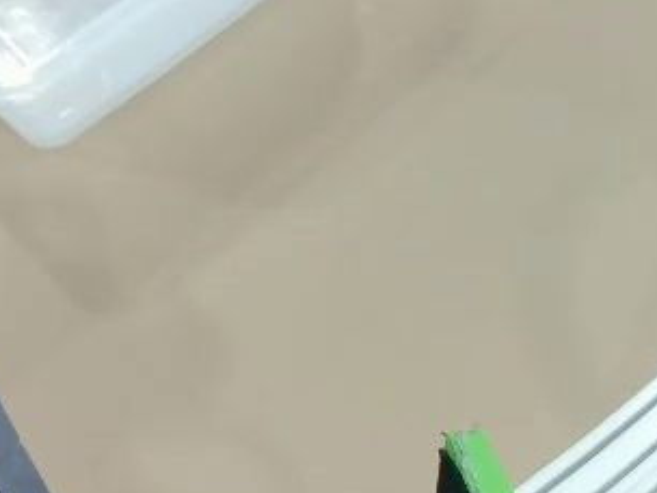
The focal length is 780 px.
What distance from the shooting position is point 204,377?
16.62 inches

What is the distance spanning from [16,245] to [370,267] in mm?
206

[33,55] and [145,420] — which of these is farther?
[33,55]

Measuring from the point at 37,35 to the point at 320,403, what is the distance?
0.284 metres

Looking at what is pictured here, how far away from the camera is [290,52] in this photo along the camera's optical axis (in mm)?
485

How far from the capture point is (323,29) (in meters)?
0.493

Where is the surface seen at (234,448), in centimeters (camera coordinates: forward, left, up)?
(41.3, 4.9, -11.0)

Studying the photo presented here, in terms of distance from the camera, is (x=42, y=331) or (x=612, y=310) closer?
(x=42, y=331)

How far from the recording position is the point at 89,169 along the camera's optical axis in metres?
0.447

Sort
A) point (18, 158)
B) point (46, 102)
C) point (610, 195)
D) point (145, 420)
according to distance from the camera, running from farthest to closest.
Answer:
point (610, 195) > point (18, 158) > point (145, 420) > point (46, 102)

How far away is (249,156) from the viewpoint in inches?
18.17

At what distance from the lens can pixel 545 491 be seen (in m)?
0.573

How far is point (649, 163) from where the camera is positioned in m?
0.494

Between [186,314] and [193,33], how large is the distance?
16.5 centimetres

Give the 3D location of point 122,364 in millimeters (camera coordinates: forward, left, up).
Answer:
(418, 113, -65)

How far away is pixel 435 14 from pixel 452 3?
0.016 metres

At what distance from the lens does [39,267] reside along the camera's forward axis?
0.427 metres

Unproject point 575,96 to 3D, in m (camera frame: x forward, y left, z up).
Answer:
(0.501, -0.167, 0.099)

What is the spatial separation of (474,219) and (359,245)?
7.3 cm

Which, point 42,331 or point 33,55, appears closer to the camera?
point 42,331

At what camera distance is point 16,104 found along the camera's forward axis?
1.129ft

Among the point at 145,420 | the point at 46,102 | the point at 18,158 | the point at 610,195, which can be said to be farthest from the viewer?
the point at 610,195

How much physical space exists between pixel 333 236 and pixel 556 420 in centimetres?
16.9
